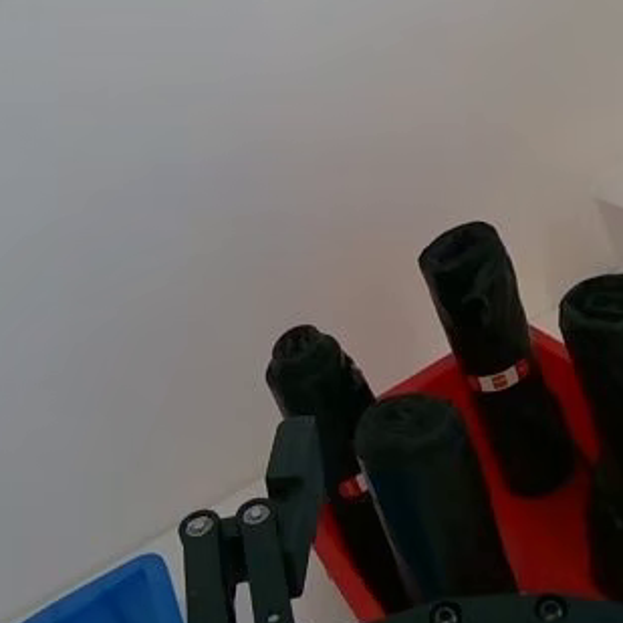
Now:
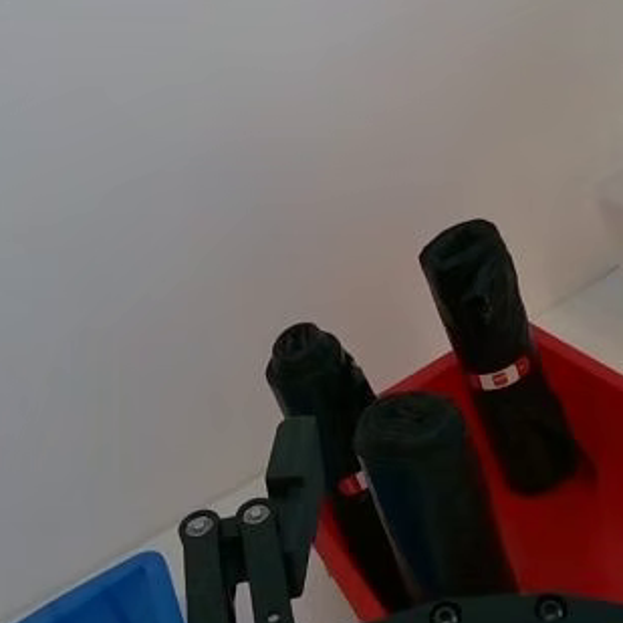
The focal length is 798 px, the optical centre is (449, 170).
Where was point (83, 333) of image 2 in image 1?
[83, 336]
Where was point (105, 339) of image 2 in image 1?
[106, 342]
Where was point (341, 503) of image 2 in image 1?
[341, 504]
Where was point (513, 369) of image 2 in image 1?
[512, 372]
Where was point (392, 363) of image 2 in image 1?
[391, 366]
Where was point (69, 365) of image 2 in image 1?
[69, 368]
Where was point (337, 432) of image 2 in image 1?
[337, 434]
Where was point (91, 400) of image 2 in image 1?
[92, 402]
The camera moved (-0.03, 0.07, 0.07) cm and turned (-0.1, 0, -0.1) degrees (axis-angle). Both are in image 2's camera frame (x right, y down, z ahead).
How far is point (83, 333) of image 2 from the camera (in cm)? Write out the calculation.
In image 1: (83, 336)
Lens distortion: small
Without the rotation = (83, 336) rotated by (0.1, 0, 0.1) degrees = (83, 334)
Parallax in y = 334 − 333 = 1 px, too small to triangulate
Estimated depth ≈ 46.8 cm
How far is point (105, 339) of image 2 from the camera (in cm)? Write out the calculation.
In image 1: (106, 342)
Lens distortion: small
Without the rotation = (106, 342) rotated by (0.1, 0, 0.1) degrees = (106, 340)
Parallax in x = 106 − 105 = 1 px, too small to triangulate
Estimated depth ≈ 47.5 cm
